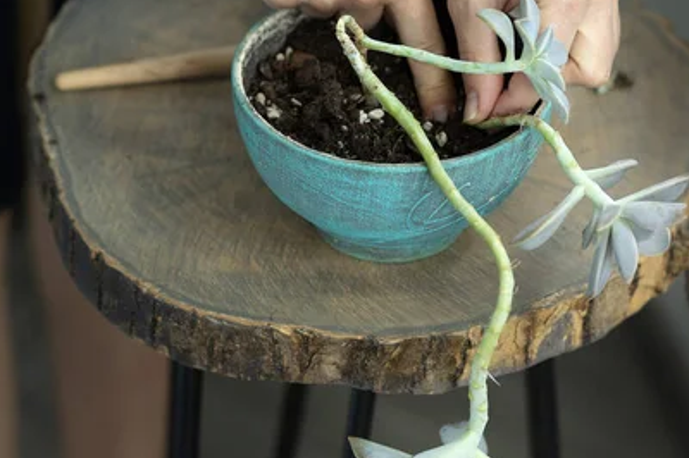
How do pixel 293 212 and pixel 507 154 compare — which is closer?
pixel 507 154

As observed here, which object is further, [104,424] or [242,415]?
[242,415]

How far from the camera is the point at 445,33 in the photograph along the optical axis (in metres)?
0.75

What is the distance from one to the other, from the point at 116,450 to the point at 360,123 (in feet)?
1.98

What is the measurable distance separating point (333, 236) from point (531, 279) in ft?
0.41

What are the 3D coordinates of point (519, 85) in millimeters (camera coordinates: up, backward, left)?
(84, -656, -102)

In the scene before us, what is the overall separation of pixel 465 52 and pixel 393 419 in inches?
31.8

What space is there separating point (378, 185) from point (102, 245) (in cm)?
20

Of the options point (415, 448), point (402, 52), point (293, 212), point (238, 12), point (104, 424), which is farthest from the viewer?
point (415, 448)

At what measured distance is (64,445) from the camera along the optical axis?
1.17 metres

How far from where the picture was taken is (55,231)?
0.75 metres

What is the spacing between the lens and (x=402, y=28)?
0.70m

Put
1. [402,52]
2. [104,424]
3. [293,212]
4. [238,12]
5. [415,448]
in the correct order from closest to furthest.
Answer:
[402,52], [293,212], [238,12], [104,424], [415,448]

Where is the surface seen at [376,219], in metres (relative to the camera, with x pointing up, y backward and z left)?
(0.01, -0.64, -0.02)

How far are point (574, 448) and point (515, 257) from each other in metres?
0.77

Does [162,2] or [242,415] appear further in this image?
[242,415]

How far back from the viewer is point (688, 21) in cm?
129

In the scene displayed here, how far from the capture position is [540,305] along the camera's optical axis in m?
0.67

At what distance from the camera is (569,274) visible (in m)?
0.70

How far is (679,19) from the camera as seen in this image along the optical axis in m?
1.31

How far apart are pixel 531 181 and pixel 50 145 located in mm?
332

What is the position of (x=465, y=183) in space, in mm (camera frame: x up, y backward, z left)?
(25, -629, -68)

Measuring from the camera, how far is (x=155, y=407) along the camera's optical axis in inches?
44.8
